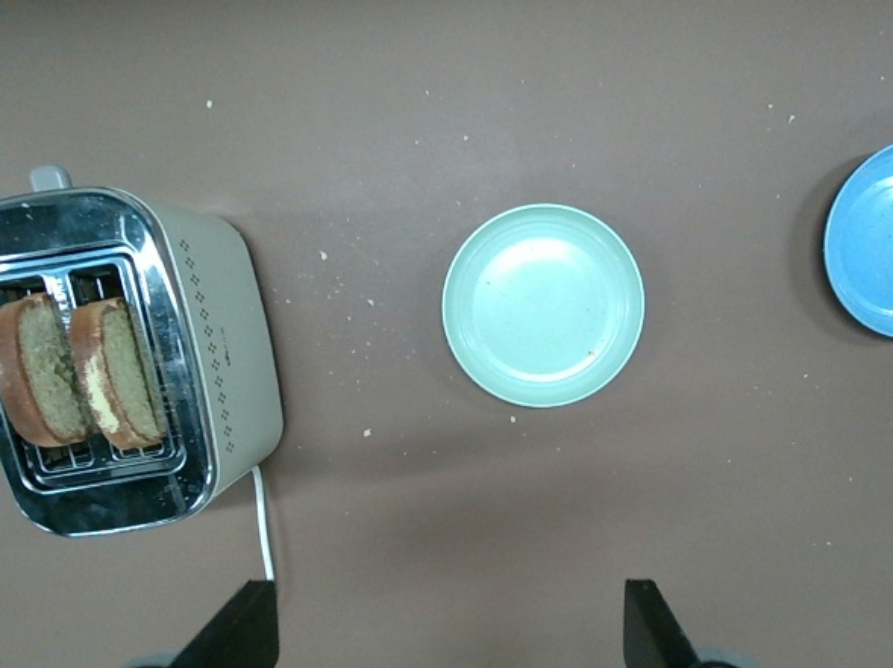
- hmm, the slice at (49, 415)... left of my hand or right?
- left
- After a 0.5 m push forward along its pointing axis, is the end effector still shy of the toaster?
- nope
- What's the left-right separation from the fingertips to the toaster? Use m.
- left: 0.271 m
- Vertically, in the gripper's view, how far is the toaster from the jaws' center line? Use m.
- up: 0.128 m
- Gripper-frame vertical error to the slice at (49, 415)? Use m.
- up: 0.013 m
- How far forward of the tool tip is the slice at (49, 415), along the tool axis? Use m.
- 0.221 m
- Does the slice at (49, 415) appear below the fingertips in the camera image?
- nope
